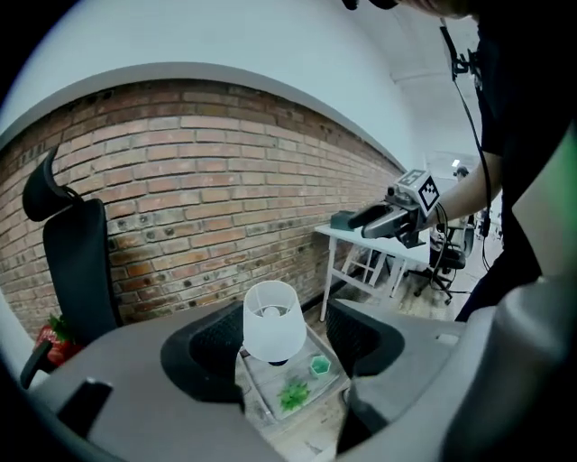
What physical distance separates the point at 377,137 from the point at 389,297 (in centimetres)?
153.1

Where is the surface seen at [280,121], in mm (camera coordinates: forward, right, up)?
(574, -38, 559)

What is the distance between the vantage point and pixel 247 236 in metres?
0.632

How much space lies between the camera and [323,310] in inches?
36.77

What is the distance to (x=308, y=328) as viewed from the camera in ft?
1.801

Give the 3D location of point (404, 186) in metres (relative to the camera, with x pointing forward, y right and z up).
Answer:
(0.206, 0.219, 0.088)

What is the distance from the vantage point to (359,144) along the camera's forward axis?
99.5 centimetres

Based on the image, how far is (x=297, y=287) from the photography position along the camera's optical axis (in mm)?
940

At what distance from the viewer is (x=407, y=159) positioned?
5.567 feet

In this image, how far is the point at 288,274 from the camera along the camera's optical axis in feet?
2.795

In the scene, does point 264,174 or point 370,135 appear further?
point 370,135

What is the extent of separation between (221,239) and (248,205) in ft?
0.634

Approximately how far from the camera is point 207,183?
476 mm

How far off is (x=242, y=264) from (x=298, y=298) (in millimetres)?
582

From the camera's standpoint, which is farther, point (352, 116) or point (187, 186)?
point (352, 116)

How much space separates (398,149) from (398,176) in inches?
27.82

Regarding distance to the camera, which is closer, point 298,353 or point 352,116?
point 298,353

